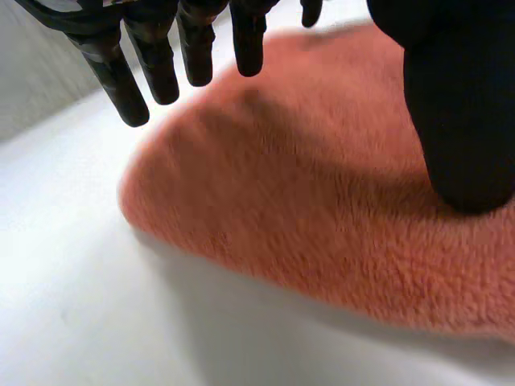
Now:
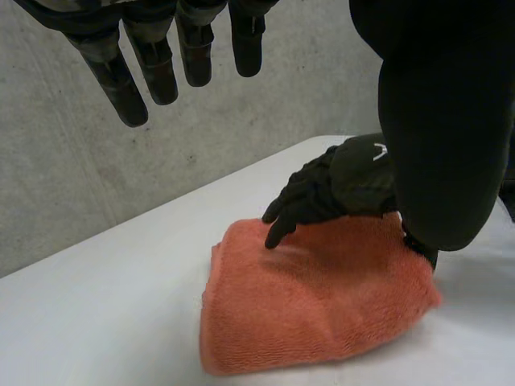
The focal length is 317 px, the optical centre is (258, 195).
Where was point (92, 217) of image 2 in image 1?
[51, 90]
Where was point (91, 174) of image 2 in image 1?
[33, 34]
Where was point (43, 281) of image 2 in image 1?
[8, 154]
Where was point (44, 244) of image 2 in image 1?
[5, 123]
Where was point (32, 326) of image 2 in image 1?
out of view
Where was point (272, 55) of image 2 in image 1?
out of view
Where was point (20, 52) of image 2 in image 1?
out of view
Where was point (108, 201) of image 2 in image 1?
[65, 69]
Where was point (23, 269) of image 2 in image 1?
out of view
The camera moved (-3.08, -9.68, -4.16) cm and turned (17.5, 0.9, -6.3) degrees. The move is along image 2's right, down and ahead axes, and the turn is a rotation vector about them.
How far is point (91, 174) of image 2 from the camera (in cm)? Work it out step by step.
In image 1: (33, 34)
Lens distortion: small
With the camera's turn undone = (33, 34) rotated by (-17.5, -0.9, 6.3) degrees = (62, 120)
Shift in y = 120 − 174 = -54 px
Pixels from centre = 120 − 195 = -75 px
Depth = (focal length × move down − pixels from centre × move ahead) ÷ shift = (317 × (-9.68) − (-75) × (-4.16)) ÷ (-54) = (-3068.56 − 312) ÷ (-54) = -3380.56 ÷ (-54) = 62.6 cm
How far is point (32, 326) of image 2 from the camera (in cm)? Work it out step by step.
In image 1: out of view, so can't triangulate
Depth ≈ 38.9 cm
